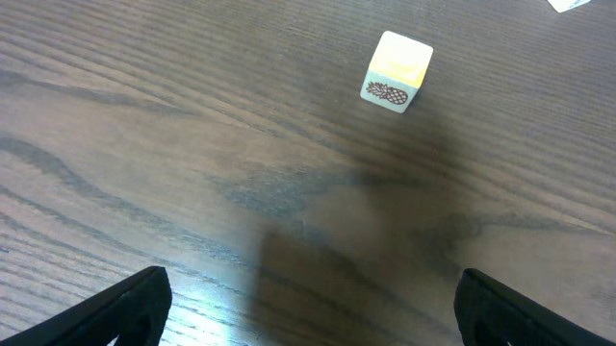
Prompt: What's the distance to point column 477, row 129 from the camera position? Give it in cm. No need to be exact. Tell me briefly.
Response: About 19cm from the camera.

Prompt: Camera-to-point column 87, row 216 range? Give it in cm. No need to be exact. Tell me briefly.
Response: Looks like 17cm.

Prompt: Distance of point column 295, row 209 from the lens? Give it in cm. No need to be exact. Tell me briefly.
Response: Close to 18cm.

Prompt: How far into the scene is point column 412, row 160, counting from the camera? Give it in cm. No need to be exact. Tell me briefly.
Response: 19cm or so.

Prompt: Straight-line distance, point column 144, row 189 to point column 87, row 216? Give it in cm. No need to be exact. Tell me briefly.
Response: About 3cm, straight-line.

